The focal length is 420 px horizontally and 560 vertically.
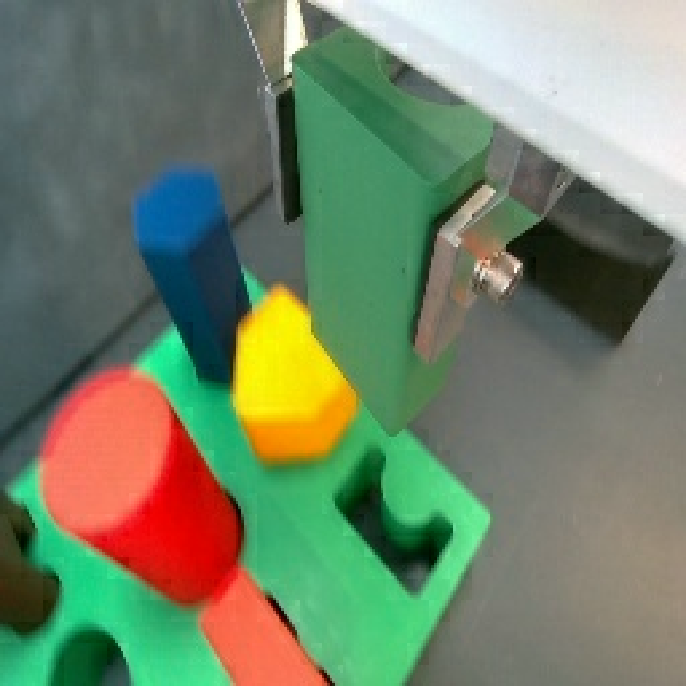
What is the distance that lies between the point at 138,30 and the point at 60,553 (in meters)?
0.33

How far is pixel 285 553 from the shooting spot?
0.23 meters

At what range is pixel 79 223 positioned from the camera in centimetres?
35.6

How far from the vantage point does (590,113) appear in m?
0.06

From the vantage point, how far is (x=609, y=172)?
0.06 m

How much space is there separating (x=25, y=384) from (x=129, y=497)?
0.26 m

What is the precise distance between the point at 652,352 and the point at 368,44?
0.32 metres

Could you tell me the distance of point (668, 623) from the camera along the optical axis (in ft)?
0.82

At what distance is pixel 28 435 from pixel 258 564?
235 millimetres

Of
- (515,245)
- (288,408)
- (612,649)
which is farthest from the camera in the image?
(515,245)

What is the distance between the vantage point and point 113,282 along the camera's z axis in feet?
1.22

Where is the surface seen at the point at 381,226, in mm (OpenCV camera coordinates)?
(15, -28, 131)

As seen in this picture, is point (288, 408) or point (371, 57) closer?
point (371, 57)

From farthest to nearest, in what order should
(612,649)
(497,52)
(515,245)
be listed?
(515,245) → (612,649) → (497,52)

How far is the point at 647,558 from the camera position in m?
0.27

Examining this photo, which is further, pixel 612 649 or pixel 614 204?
pixel 614 204

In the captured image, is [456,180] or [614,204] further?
[614,204]

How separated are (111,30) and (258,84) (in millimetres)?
135

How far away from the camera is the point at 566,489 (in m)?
0.29

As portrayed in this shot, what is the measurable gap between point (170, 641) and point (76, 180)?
0.958 ft

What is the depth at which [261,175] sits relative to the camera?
0.43 m

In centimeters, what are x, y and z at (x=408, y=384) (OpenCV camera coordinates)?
(3.0, 1.2, 17.0)

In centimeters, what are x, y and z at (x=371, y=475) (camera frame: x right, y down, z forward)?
(2.4, 6.6, 28.5)
